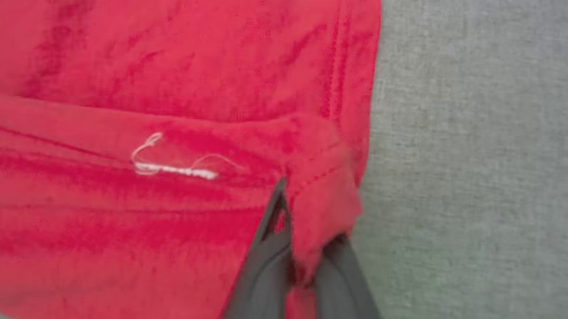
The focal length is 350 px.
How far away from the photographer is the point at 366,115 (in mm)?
136

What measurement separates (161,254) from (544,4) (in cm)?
18.9

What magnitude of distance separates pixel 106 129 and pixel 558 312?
18.0cm

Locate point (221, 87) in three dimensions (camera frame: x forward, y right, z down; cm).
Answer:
(14.7, -2.6, -3.0)

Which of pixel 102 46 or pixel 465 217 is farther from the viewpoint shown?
pixel 102 46

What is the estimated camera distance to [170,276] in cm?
13.0

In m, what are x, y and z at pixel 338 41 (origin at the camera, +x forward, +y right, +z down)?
(0.144, 0.022, -0.048)

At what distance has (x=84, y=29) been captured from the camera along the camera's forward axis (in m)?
0.16

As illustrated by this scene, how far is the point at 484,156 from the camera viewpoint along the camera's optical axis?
0.428ft

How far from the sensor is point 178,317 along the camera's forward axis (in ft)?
0.42

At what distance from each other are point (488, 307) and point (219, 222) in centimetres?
10.2

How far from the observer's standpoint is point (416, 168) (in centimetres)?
13.1

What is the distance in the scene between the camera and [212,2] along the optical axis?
6.19 inches

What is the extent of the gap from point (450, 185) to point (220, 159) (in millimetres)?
87

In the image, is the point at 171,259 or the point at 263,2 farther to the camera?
the point at 263,2

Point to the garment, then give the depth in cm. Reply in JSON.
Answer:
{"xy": [124, 55], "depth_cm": 15.5}

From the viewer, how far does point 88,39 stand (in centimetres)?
15.9
